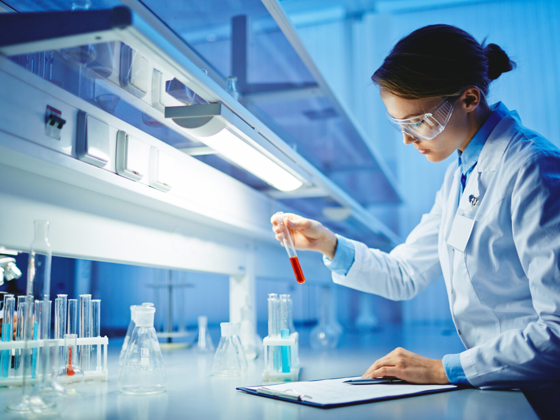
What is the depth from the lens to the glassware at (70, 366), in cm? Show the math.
Edges: (70, 334), (70, 393)
Actual size parallel to the image plane ≈ 14.2 cm
Size in pixels = 393 − 334 = 59 px
Focal length ≈ 460 px
Distance from the camera = focal length × actual size ÷ size in pixels = 460 × 14.2 ÷ 59 = 110.7 cm
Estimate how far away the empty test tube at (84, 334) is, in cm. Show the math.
Edges: (85, 294), (84, 371)
Actual size parallel to the image plane ≈ 19.7 cm
Size in pixels = √((85 − 84)² + (371 − 294)²) = 77 px
Distance from the camera = focal length × actual size ÷ size in pixels = 460 × 19.7 ÷ 77 = 117.7 cm
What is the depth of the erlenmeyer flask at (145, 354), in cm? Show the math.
Edges: (143, 304), (142, 394)
Actual size parallel to the image plane ≈ 20.6 cm
Size in pixels = √((143 − 142)² + (394 − 304)²) = 90 px
Distance from the camera = focal length × actual size ÷ size in pixels = 460 × 20.6 ÷ 90 = 105.3 cm
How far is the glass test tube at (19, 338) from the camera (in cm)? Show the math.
Edges: (22, 295), (17, 376)
Actual size parallel to the image plane ≈ 18.5 cm
Size in pixels = √((22 − 17)² + (376 − 295)²) = 81 px
Distance from the camera = focal length × actual size ÷ size in pixels = 460 × 18.5 ÷ 81 = 105.1 cm
